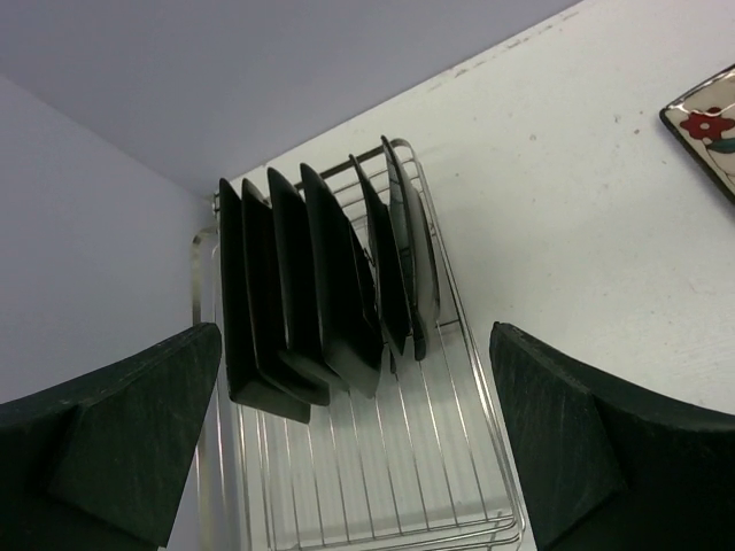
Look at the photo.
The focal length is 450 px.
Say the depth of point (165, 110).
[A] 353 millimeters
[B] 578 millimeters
B
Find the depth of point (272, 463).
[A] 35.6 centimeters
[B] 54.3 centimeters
B
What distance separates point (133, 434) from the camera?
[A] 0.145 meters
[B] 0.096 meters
B
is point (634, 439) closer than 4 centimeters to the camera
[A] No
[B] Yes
A
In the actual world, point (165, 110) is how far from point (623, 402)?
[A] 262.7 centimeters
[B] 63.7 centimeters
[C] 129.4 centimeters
B
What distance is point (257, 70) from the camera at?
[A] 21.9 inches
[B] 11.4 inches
A
